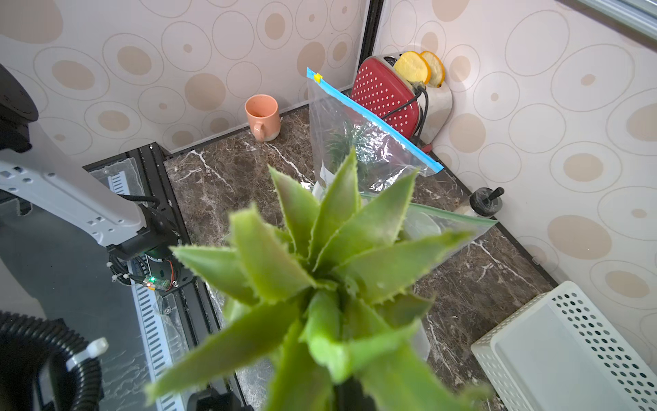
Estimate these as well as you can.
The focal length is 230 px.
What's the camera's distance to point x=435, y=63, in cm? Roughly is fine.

59 cm

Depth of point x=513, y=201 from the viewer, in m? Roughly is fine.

0.62 m

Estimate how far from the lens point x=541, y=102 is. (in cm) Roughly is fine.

48 cm

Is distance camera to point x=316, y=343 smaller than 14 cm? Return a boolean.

True

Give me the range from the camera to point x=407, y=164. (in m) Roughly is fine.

0.36 m

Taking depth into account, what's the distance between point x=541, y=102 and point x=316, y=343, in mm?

664 mm

